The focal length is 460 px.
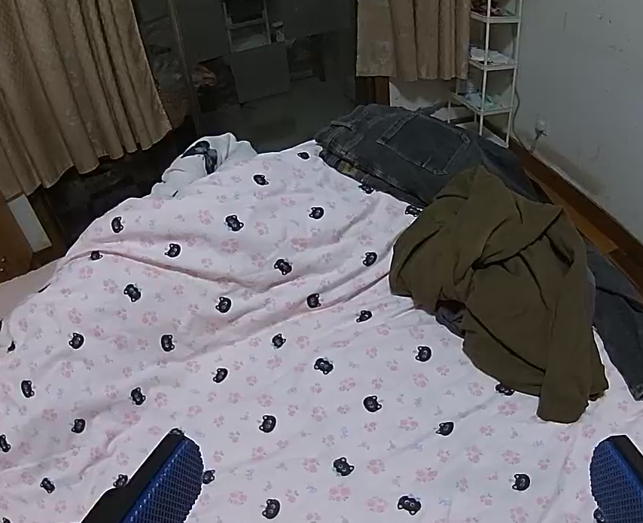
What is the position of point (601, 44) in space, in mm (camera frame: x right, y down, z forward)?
(1002, -850, 1361)

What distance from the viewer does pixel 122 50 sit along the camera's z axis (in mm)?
1551

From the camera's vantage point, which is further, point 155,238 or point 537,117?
point 537,117

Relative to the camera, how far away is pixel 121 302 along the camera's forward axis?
78.8 cm

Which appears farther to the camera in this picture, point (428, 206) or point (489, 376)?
point (428, 206)

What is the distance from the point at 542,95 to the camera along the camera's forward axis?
5.905ft

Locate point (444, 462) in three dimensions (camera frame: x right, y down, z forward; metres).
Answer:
(0.181, 0.303, 0.632)

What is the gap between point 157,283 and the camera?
0.82 metres

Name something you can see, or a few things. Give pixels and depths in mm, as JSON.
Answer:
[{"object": "crumpled olive-green garment", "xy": [503, 289], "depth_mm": 745}, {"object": "white shelf rack", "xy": [492, 40], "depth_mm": 1871}, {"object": "pink bear-print duvet", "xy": [239, 402], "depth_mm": 780}]

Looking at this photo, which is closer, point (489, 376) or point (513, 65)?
point (489, 376)

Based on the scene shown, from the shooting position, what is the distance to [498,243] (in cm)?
76.3

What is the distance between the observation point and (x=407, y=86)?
6.940ft

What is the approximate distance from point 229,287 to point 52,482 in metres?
0.51

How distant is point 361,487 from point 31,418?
1.941ft

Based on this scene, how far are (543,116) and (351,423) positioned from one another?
1.75 metres

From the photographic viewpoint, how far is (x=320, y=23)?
1906mm

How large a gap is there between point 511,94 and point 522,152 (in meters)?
0.29

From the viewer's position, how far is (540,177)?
1968mm
